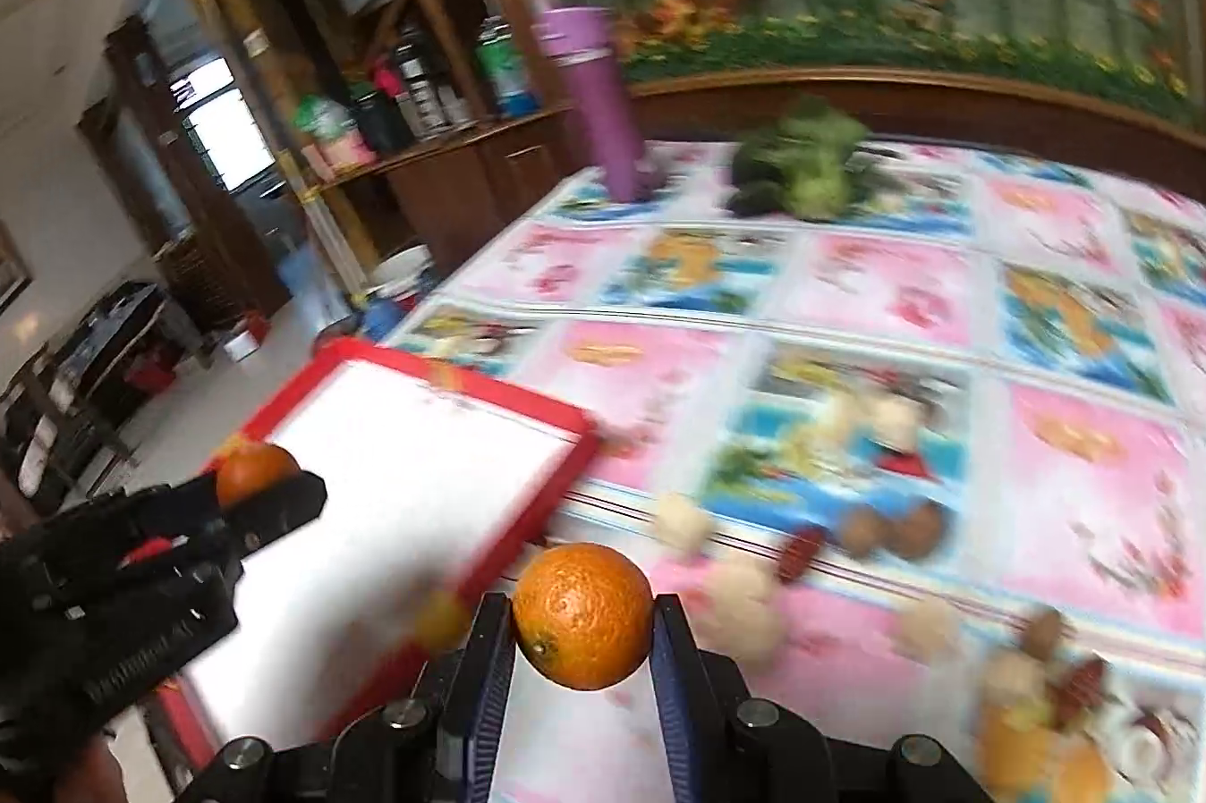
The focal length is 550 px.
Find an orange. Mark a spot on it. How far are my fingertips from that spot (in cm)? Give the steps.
Where the fingertips would meet: at (585, 617), depth ≈ 12.9 cm
Orange: at (579, 602), depth ≈ 10.8 cm
Ahead = object depth − fingertip depth = 10.8 − 12.9 = -2.1 cm
Right of the fingertips ≈ -0.1 cm
Down from the fingertips ≈ -0.9 cm
Total distance = √(ahead² + right² + down²) = √((-2.1)² + (-0.1)² + (-0.9)²) = 2.3 cm
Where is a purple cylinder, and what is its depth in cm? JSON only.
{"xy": [574, 37], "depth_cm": 39.0}
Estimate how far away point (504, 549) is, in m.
0.236
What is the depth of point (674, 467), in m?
0.260
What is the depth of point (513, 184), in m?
1.391
